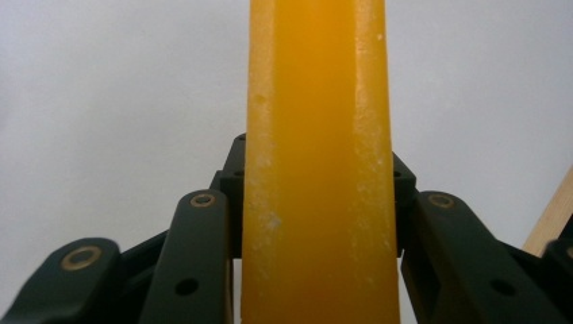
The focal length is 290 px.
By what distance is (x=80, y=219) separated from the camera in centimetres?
15.4

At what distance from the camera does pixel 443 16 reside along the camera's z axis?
0.205 m

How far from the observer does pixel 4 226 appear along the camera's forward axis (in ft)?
0.489

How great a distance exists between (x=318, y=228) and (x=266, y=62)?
4.5 cm

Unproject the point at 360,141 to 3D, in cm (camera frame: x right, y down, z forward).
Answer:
(1.9, -0.5, 7.5)

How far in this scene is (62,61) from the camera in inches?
6.61

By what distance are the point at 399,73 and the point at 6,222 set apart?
0.239 m

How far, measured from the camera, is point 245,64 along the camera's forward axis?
7.12 inches

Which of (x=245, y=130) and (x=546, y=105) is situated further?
(x=546, y=105)

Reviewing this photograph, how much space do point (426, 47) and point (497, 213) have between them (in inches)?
4.65

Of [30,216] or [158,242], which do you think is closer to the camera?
[158,242]

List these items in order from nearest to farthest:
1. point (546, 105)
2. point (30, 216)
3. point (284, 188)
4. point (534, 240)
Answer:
1. point (284, 188)
2. point (30, 216)
3. point (534, 240)
4. point (546, 105)

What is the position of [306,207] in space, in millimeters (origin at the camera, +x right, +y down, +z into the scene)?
(5, 11, 71)

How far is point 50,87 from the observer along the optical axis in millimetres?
164

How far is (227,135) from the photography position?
17.1 centimetres

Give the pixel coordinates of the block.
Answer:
(318, 154)

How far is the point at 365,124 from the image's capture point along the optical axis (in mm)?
76

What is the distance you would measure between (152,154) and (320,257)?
0.426 feet
